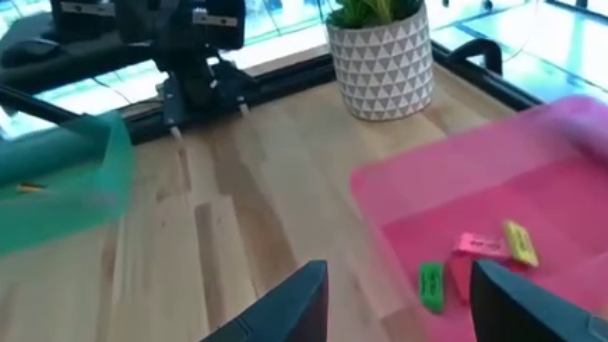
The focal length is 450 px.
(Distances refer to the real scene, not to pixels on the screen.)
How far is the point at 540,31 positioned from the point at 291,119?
120.22 inches

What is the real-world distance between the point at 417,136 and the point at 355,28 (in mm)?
155

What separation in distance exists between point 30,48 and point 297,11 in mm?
2584

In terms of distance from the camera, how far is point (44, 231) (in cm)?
55.7

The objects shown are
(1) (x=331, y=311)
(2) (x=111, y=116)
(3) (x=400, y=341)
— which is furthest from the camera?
(2) (x=111, y=116)

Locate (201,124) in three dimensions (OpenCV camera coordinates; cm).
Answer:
(-15.5, -7.0, 73.8)

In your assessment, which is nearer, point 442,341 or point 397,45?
point 442,341

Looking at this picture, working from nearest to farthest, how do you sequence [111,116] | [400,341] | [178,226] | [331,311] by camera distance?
[400,341] < [331,311] < [178,226] < [111,116]

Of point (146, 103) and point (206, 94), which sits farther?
point (146, 103)

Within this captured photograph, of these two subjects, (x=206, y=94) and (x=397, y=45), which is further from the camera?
(x=206, y=94)

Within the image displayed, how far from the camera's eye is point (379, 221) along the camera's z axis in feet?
1.443

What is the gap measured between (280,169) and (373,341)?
0.930 feet

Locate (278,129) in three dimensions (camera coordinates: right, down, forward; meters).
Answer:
(-0.033, -0.059, 0.666)

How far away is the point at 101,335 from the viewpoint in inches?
16.30

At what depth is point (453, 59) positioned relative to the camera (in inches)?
26.72

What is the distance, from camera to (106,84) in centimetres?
104.7

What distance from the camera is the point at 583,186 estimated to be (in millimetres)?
411

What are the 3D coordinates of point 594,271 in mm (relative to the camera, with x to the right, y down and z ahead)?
(187, 64, 267)

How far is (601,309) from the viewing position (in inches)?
11.95

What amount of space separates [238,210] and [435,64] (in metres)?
0.413

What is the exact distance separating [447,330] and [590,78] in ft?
8.741

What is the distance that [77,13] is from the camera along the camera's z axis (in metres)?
0.505

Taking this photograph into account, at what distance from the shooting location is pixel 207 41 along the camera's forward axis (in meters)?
0.550
